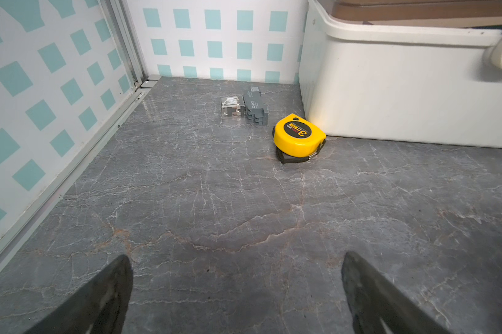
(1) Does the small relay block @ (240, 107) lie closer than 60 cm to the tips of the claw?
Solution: yep
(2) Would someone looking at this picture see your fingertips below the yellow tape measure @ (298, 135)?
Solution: yep
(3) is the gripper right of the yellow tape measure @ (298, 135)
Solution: nope
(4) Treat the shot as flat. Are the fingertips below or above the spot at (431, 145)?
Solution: below
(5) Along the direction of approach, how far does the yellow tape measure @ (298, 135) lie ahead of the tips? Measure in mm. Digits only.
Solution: 172
